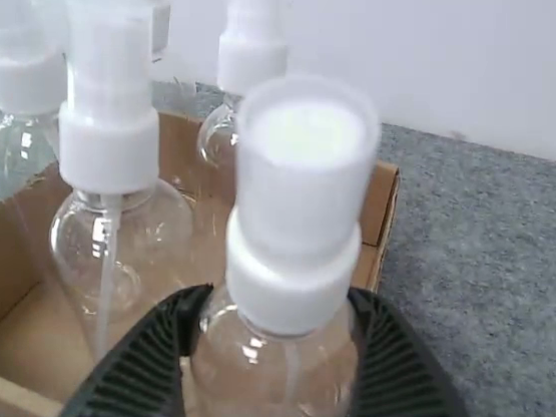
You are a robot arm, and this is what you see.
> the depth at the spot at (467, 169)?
Roughly 34.4 cm.
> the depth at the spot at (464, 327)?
Roughly 24.1 cm.
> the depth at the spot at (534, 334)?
Roughly 23.9 cm.
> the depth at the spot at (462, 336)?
Roughly 23.7 cm.
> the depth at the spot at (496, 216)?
Roughly 30.9 cm.
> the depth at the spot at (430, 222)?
Roughly 30.2 cm.
